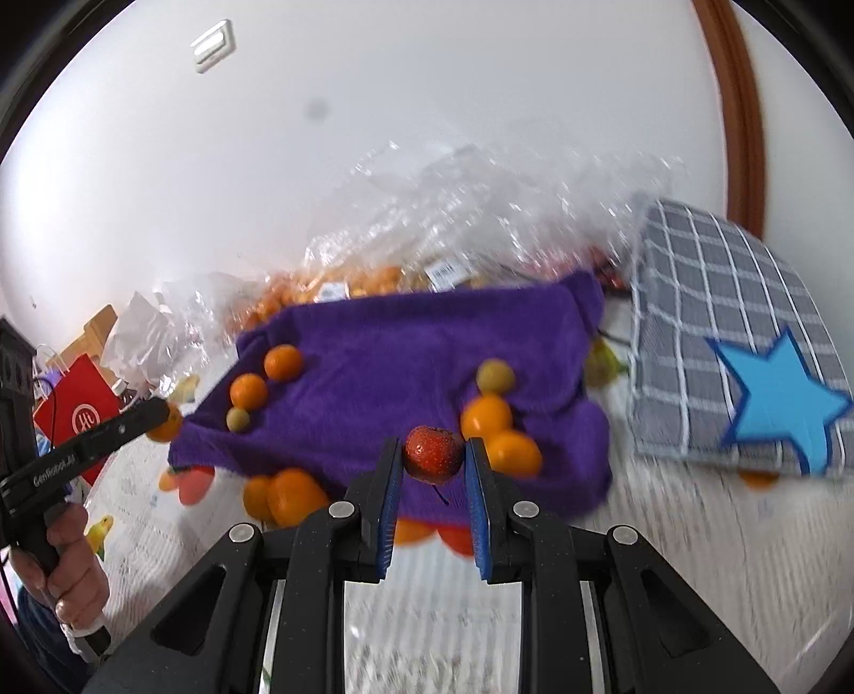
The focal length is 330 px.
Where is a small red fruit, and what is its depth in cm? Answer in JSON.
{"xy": [431, 451], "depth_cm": 11.0}
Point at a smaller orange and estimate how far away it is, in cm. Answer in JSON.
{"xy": [247, 391], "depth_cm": 27.9}
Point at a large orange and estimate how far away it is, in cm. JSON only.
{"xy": [294, 495], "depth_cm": 17.0}
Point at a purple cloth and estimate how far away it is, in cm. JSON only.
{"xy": [389, 364], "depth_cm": 30.1}
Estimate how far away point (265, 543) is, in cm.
6.6
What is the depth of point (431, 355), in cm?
29.8
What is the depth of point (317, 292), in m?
0.43
